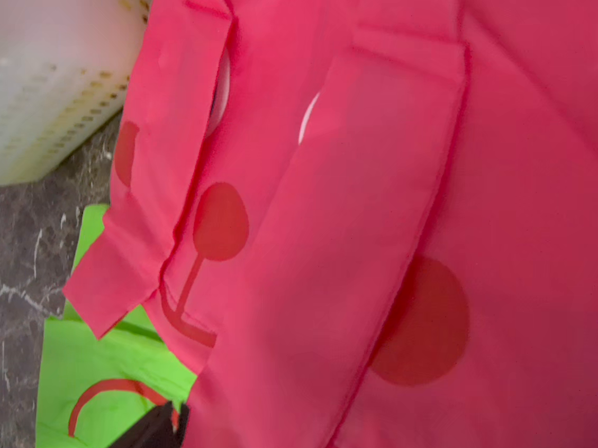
Before approaching the white basket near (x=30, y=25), the arm must first move 6 inches to the left and 4 inches up.
Depth-wise, along the approach, the white basket lies in front of the fingers by 5 inches.
